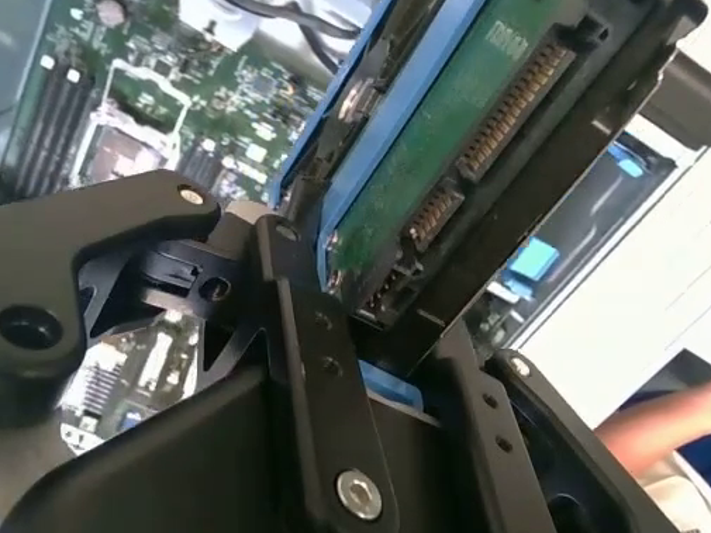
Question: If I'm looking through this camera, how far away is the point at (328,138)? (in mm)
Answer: 156 millimeters or so.

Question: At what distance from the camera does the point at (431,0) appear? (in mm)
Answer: 135 millimeters, roughly.

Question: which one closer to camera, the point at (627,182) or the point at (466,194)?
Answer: It looks like the point at (466,194) is nearer.

